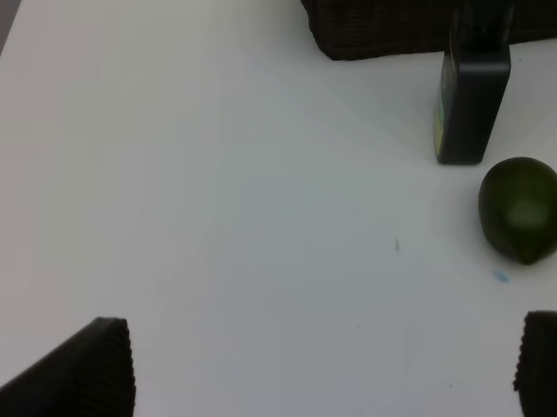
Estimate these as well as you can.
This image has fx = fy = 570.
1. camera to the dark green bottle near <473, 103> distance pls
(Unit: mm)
388 mm.
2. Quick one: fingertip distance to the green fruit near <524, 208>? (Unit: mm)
279 mm.
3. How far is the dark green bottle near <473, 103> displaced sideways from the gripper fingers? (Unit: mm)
Right 109 mm.
